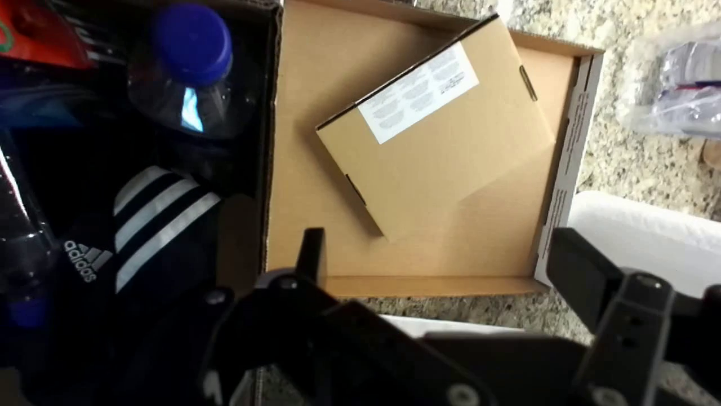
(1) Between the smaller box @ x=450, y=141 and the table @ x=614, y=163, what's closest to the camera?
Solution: the smaller box
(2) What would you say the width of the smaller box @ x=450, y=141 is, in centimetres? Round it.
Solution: 22 centimetres
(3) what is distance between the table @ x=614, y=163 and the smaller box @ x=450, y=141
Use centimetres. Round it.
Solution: 31 centimetres
